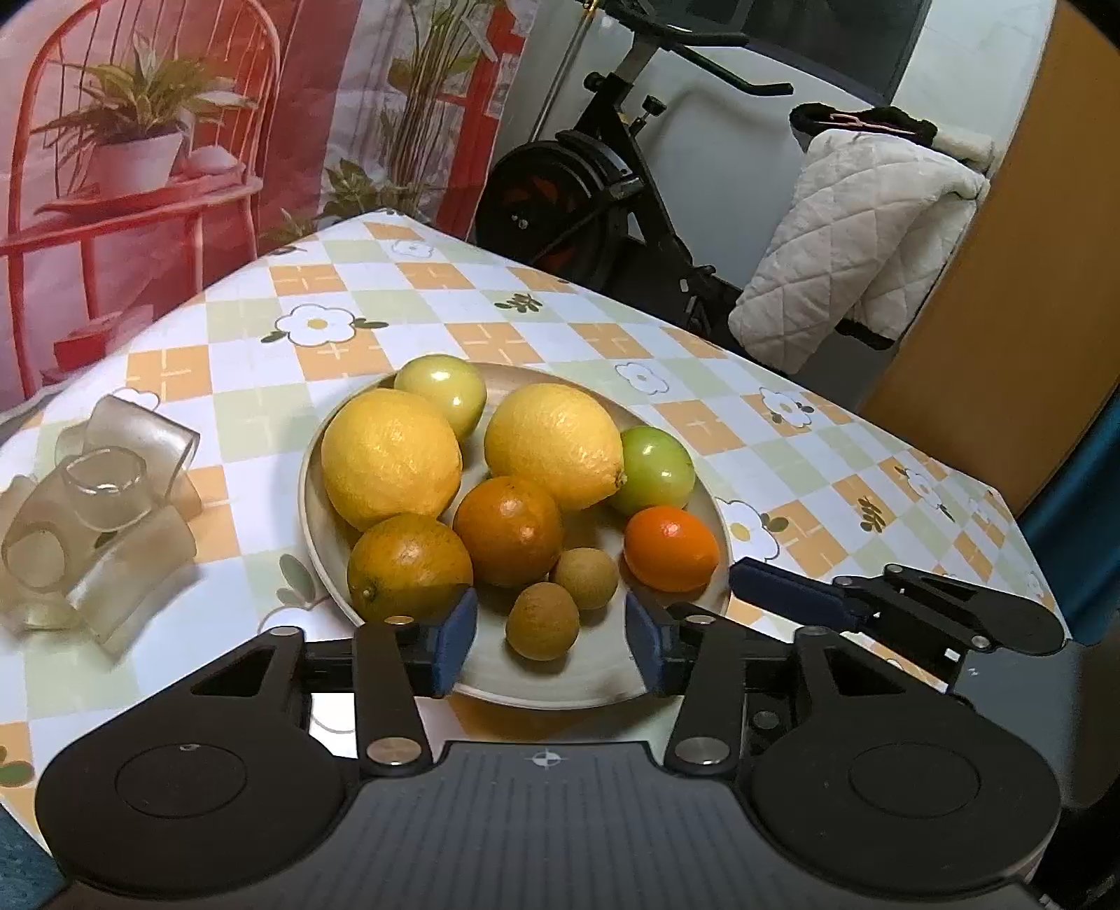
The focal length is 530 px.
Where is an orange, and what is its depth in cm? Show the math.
Location: (670, 551)
Endpoints: (624, 534), (717, 565)
Span in pixels = √((717 − 624)² + (565 − 534)²) = 98 px
Real span ≈ 4.4 cm
Distance = focal length × real span ÷ span in pixels = 530 × 4.4 ÷ 98 = 23.8 cm
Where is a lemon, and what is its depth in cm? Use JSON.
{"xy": [390, 450], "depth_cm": 18.0}
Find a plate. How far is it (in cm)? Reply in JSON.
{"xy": [596, 674], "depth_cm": 19.3}
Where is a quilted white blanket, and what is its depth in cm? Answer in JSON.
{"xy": [876, 219], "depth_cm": 62.7}
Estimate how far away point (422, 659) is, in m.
0.10
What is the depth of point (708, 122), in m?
1.11
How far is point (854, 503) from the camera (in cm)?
36.3
